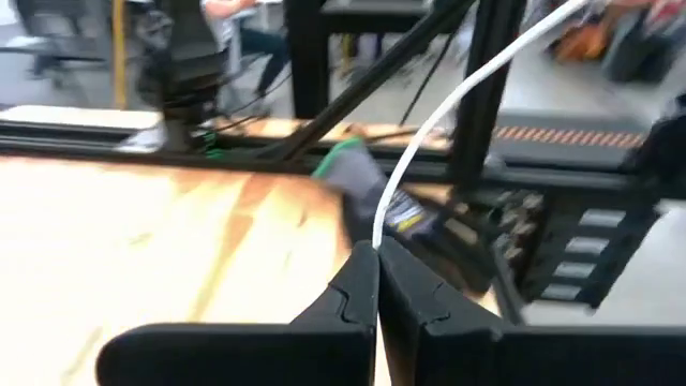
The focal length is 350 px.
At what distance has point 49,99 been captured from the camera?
9.001 feet

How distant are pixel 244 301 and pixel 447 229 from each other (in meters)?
0.195

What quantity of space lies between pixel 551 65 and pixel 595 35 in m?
0.506

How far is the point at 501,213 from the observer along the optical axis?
40.3cm

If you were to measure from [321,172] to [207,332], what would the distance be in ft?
1.171

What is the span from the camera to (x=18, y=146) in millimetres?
470

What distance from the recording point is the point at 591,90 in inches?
122.78

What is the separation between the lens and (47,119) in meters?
0.568

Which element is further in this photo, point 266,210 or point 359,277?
point 266,210

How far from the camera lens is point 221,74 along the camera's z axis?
0.423 meters

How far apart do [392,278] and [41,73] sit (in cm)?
438.7

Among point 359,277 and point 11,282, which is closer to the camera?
point 359,277

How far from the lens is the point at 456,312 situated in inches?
2.40

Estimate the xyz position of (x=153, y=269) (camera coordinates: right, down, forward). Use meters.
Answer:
(-0.170, 0.065, 0.305)

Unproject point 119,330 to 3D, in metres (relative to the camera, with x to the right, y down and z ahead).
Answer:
(-0.167, 0.099, 0.253)

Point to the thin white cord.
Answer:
(450, 102)

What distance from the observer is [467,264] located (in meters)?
0.301

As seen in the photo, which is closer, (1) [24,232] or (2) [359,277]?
(2) [359,277]
